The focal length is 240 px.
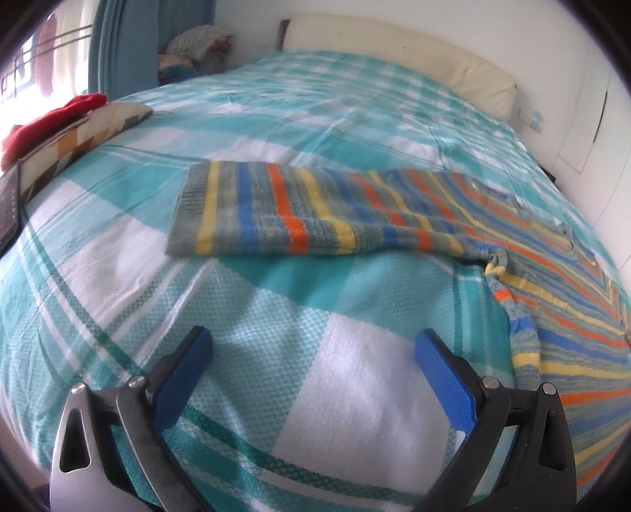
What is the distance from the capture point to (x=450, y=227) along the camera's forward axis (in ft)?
0.577

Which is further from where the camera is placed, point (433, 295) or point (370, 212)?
point (370, 212)

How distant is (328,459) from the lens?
0.213 ft

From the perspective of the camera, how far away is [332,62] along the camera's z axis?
1023 millimetres

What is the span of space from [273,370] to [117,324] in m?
0.077

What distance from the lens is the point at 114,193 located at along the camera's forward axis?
0.499ft

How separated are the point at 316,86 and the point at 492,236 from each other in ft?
2.675

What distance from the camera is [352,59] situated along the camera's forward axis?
3.370 ft

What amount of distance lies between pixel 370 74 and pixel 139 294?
1.387 meters

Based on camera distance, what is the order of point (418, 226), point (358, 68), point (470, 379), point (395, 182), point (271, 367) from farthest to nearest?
point (358, 68), point (395, 182), point (418, 226), point (271, 367), point (470, 379)

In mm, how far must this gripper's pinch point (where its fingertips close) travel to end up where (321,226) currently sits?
55

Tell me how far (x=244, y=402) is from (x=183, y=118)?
1.317 feet

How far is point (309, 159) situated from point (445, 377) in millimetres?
210

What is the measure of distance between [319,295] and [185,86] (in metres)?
0.932

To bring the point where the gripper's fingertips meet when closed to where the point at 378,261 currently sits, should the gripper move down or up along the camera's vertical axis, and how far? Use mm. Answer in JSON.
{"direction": "up", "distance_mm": 34}

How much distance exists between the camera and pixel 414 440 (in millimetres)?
70

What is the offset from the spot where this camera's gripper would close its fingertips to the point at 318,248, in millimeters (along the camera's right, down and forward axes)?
(4, -41, 4)

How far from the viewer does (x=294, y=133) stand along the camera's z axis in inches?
10.37

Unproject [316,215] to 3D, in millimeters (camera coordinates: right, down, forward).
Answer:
(3, -29, 159)

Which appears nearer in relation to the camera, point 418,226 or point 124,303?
point 124,303

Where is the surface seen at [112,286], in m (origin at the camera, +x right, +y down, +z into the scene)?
(-0.105, 0.014, 0.095)

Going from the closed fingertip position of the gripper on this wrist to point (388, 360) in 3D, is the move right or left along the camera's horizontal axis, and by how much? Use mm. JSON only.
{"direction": "right", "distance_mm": 34}

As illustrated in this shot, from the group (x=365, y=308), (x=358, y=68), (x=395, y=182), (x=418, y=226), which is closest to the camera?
(x=365, y=308)

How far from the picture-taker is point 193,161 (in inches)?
7.72

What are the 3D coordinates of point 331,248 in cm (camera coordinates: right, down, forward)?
(1.1, -0.6, 13.6)

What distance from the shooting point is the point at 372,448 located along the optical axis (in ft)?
0.226

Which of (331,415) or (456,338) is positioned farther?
(456,338)
